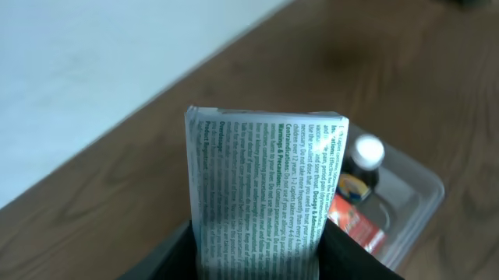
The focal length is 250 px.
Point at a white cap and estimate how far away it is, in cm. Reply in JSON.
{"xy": [368, 148], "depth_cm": 26.7}
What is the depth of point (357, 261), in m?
0.06
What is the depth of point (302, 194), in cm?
7.4
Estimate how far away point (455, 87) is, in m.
0.44
